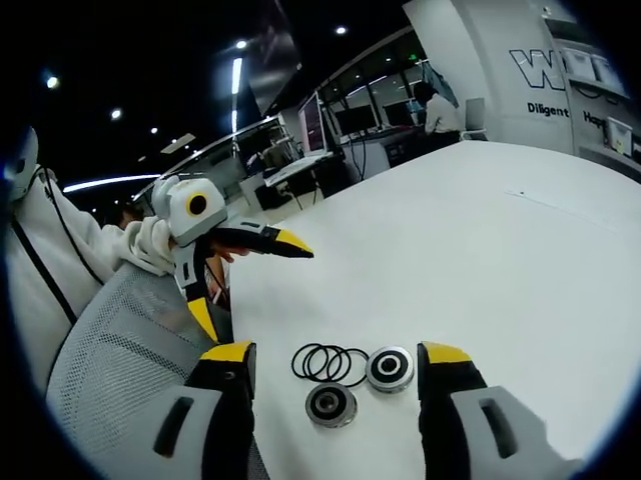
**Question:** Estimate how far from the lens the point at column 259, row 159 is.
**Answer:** 3.189 meters.

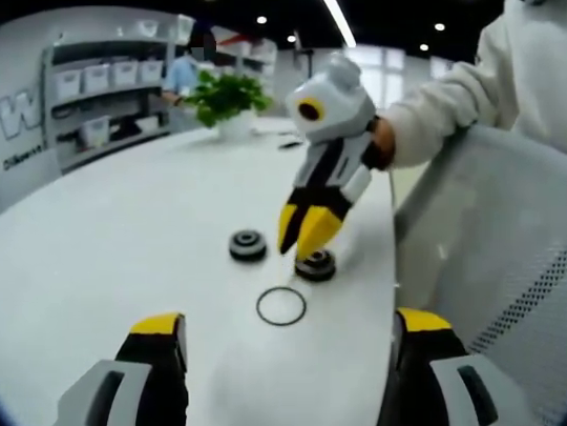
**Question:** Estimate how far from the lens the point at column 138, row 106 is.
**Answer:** 2.113 meters.

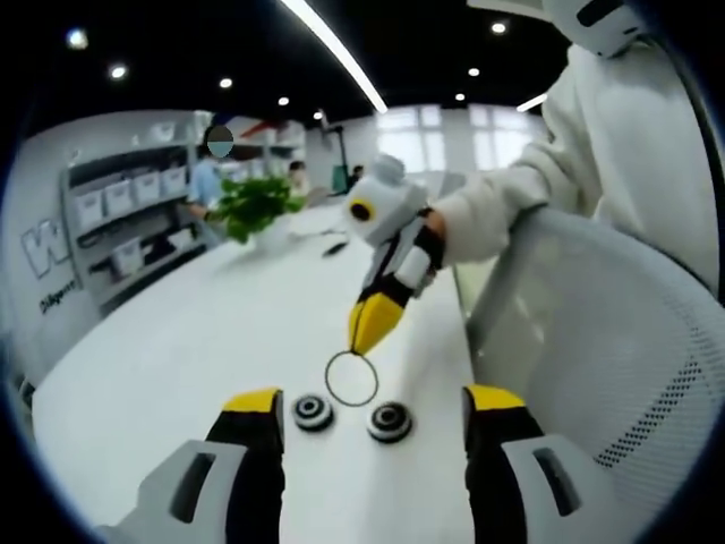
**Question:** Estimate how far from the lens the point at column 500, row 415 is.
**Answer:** 0.073 meters.

